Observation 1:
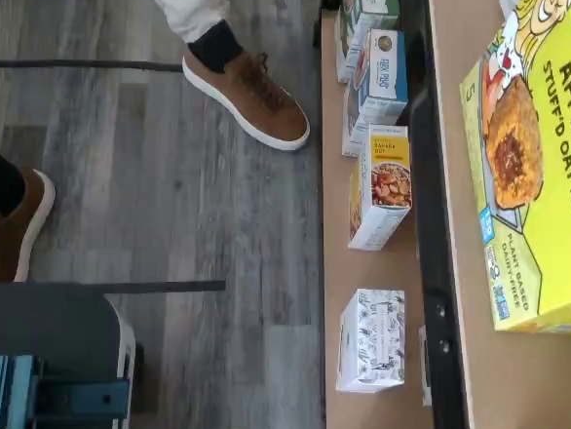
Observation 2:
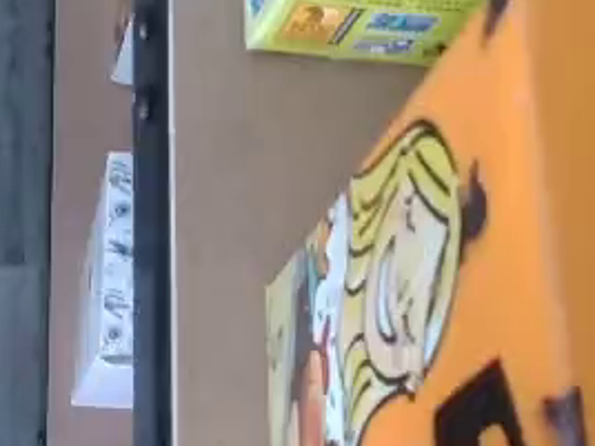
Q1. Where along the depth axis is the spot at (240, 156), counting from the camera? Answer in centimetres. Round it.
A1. 29 centimetres.

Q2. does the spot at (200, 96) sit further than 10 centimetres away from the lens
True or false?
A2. True.

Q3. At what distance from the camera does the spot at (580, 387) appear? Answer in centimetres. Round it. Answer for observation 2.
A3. 12 centimetres.

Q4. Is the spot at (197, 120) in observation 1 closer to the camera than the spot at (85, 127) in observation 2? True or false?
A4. False.

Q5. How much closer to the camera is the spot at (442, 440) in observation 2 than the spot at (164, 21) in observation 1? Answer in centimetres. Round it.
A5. 104 centimetres.

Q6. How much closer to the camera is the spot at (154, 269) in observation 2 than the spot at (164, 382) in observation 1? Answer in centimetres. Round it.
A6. 68 centimetres.

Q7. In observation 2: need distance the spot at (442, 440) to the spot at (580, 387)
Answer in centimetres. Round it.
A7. 3 centimetres.

